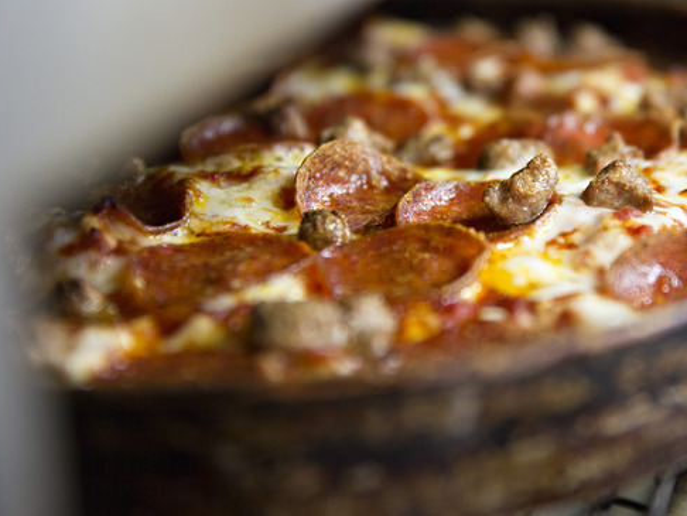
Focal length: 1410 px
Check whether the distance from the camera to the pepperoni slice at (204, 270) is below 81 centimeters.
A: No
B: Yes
B: Yes

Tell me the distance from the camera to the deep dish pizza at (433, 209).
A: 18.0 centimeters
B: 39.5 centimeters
B: 39.5 centimeters

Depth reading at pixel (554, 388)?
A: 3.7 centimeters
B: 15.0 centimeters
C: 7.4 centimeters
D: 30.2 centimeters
D: 30.2 centimeters

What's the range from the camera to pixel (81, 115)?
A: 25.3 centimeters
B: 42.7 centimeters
A: 25.3 centimeters

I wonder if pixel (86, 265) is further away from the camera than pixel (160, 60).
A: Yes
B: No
A: Yes

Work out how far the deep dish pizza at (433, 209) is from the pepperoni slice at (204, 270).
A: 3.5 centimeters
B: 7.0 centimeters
B: 7.0 centimeters

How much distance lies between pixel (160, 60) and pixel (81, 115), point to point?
2.0 centimeters

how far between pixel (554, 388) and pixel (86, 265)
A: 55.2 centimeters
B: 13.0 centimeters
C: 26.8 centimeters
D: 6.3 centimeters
B: 13.0 centimeters

